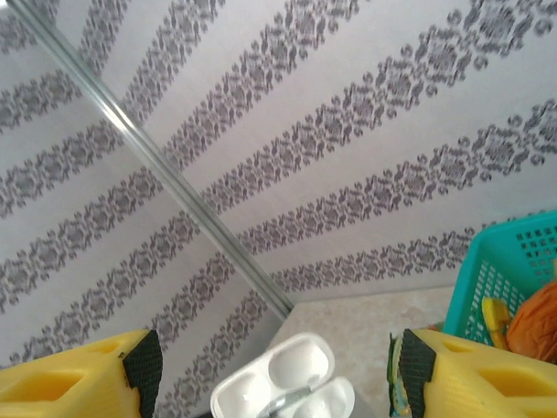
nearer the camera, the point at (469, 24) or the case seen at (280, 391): the case seen at (280, 391)
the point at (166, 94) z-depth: 0.720 meters
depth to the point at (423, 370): 0.079 meters
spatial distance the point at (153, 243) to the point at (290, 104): 0.457 meters
